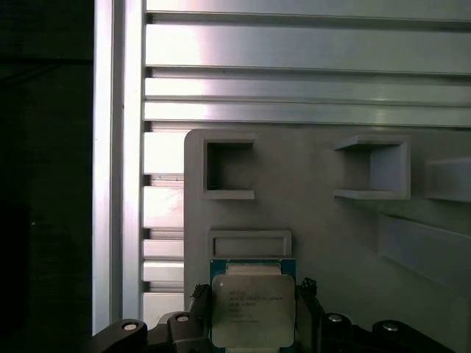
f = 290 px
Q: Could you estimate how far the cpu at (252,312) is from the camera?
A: roughly 148 mm
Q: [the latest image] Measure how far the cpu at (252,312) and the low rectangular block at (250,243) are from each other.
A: roughly 59 mm
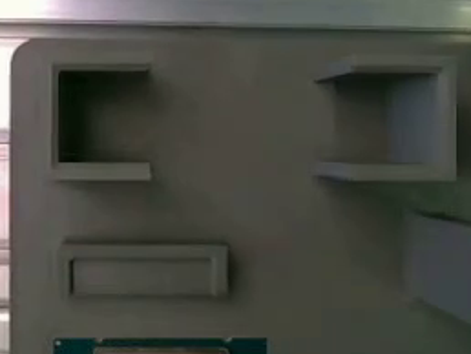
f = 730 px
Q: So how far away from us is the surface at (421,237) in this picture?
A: roughly 266 mm
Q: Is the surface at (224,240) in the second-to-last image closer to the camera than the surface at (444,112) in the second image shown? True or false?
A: true
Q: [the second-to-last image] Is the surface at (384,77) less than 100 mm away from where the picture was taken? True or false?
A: false
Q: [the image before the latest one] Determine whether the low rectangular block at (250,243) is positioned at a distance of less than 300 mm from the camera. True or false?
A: true
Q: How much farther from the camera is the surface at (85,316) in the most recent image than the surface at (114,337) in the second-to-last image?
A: 156 mm
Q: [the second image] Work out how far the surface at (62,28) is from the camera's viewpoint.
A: roughly 256 mm
